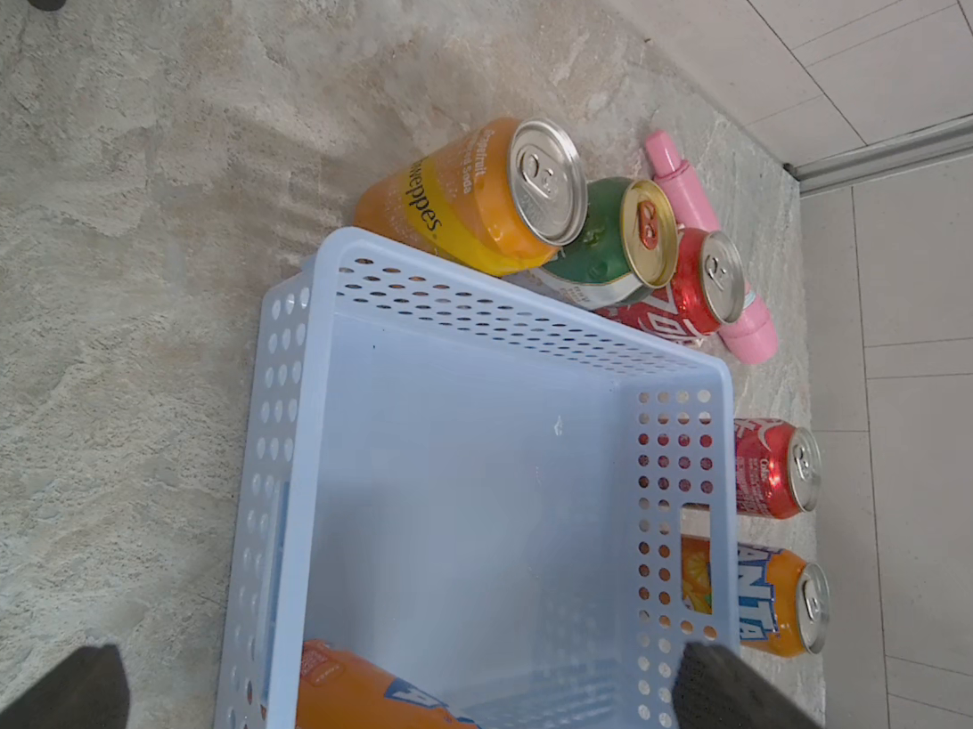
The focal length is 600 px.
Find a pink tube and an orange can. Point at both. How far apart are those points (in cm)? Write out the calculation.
Pink tube: pixel (752, 338), depth ≈ 55.4 cm
Orange can: pixel (491, 201), depth ≈ 24.9 cm
Offset in the image plane ≈ 29.4 cm
Depth offset = 55.4 − 24.9 = 30.5 cm
Distance = √(offset in the image plane² + depth offset²) = √(29.4² + 30.5²) = 42.4 cm
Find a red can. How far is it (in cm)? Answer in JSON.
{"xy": [776, 449], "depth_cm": 39.5}
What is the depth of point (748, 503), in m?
0.406
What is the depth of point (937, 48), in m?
0.567
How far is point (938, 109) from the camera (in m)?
0.649
